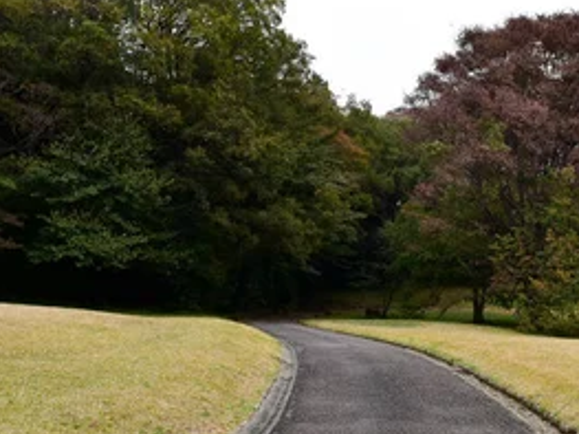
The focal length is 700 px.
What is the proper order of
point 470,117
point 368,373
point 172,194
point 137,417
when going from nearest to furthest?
point 137,417, point 368,373, point 470,117, point 172,194

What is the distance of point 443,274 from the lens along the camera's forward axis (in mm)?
38989

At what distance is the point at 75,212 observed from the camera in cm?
3286

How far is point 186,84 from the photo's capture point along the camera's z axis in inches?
1418

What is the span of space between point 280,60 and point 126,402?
3293 cm

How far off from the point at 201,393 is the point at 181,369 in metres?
1.59

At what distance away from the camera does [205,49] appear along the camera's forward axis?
120 feet

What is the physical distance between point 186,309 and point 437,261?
13808 millimetres

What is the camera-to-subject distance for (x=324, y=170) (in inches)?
1544

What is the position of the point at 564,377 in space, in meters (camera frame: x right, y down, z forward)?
(5.33, 3.10, 12.73)

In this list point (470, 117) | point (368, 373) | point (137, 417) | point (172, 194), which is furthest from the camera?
point (172, 194)

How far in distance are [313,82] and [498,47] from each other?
597 inches

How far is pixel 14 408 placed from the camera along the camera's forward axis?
950 cm

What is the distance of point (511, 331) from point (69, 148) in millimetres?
21180

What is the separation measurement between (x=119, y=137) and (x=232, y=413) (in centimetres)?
2475

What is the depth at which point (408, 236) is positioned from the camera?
125ft

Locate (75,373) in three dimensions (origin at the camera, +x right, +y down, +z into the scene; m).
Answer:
(-3.46, 2.63, 12.30)

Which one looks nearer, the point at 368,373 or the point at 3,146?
the point at 368,373

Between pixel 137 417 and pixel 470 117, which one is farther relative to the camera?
pixel 470 117

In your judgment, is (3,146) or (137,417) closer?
(137,417)

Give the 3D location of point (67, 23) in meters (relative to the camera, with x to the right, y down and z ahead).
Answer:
(-9.65, -8.53, 35.71)

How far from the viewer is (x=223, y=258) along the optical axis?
3824cm

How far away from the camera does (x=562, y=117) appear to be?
2905 centimetres
